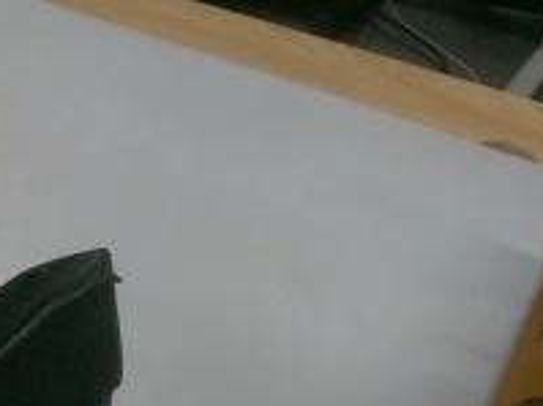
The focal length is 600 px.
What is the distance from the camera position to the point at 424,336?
25.6cm

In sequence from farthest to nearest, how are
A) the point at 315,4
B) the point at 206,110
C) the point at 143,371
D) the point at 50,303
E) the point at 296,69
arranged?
the point at 315,4 > the point at 296,69 > the point at 206,110 > the point at 143,371 > the point at 50,303

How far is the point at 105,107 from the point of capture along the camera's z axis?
40.7 cm

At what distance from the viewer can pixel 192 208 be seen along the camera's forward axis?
0.329 meters

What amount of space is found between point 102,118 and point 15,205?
85 millimetres

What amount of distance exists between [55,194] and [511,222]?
250 mm

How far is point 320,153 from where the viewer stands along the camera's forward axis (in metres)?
0.358

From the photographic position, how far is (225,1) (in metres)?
1.612

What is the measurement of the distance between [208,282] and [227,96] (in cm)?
16.1

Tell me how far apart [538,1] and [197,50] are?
1.753 metres

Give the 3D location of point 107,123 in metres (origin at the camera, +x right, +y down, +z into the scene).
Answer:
(-0.101, -0.049, 0.393)

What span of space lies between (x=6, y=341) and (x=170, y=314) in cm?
21.6

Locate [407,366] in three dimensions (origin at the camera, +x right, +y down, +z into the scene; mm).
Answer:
(59, 70, 245)

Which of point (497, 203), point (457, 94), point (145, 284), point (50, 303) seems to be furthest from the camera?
point (457, 94)

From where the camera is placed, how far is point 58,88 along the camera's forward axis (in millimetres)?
428

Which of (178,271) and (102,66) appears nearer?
(178,271)

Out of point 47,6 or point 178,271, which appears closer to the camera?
point 178,271

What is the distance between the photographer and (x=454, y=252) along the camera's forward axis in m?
0.291

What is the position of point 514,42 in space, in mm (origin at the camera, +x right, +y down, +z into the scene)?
(717, -476, 1701)

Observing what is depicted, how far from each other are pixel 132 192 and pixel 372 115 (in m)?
0.156

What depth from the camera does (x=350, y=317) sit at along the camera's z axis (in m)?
0.267

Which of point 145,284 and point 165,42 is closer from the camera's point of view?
point 145,284

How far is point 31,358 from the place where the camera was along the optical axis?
67 millimetres
